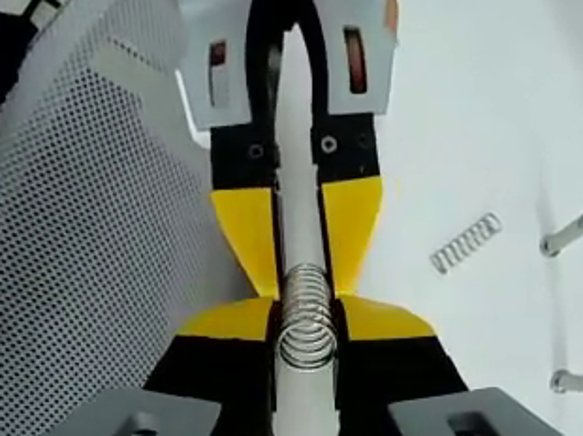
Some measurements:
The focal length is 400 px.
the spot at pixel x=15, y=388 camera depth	0.159 m
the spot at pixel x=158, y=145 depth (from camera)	0.242 m
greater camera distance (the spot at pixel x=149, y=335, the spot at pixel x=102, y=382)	the spot at pixel x=149, y=335
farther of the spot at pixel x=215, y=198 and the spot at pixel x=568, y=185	the spot at pixel x=568, y=185
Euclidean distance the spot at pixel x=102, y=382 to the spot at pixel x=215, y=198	0.152 m
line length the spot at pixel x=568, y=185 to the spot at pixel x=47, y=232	0.347 m
